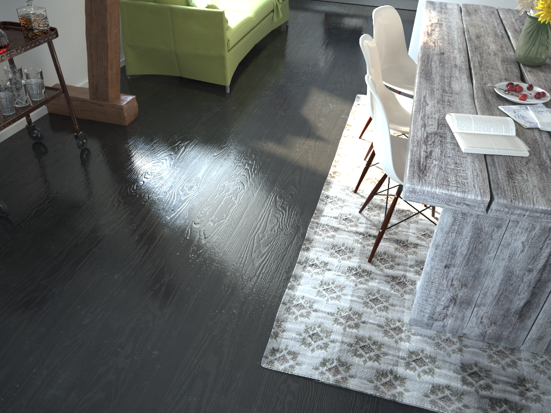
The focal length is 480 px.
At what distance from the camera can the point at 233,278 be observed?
2.11m

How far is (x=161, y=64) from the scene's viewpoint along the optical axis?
3.86m

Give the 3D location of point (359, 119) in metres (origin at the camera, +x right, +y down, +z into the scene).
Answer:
(0.61, -0.63, 3.45)

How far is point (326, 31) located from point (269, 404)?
4503 mm

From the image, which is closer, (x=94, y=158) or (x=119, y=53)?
(x=94, y=158)

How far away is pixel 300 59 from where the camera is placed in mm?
4488

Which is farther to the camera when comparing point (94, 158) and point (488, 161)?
point (94, 158)

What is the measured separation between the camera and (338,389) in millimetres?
1683

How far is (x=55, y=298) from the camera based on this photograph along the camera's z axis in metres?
1.97

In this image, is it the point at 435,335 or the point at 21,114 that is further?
the point at 21,114

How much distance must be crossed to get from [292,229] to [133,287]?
2.68 ft

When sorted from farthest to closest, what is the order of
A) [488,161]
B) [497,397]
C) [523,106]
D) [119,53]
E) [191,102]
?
[191,102]
[119,53]
[523,106]
[497,397]
[488,161]

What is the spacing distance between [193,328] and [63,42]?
100.0 inches

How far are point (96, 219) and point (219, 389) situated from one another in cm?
118

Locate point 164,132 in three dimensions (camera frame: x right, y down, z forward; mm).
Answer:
(-741, -496, 3196)

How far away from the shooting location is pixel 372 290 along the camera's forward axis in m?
2.07

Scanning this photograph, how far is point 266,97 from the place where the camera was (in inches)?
147

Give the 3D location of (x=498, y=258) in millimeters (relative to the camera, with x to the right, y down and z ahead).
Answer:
(765, 180, 1637)

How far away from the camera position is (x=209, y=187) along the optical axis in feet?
8.80

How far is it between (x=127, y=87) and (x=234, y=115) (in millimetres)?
978

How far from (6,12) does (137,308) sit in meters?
2.12

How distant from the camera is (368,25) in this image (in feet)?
18.2

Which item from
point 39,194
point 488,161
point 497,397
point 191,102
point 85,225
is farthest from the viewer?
point 191,102
